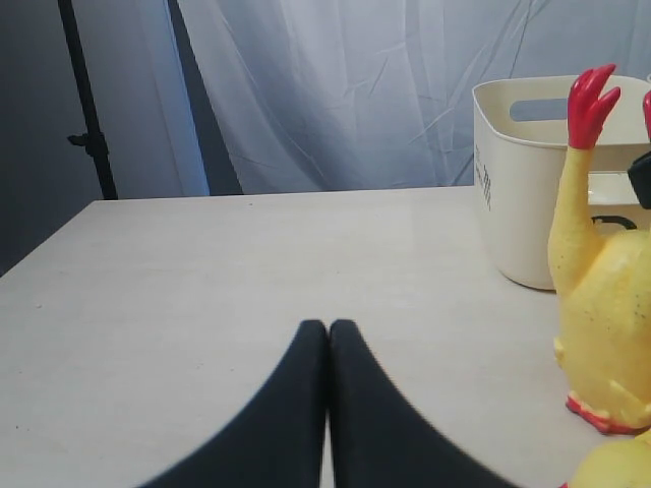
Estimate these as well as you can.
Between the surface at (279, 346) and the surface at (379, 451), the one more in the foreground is the surface at (379, 451).
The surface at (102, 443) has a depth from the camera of 0.350 m.
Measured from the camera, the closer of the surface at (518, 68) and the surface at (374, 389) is the surface at (374, 389).
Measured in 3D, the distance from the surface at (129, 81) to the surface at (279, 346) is 0.760 m.
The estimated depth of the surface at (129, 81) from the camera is 0.987 m.
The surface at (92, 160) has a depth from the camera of 0.909 m.
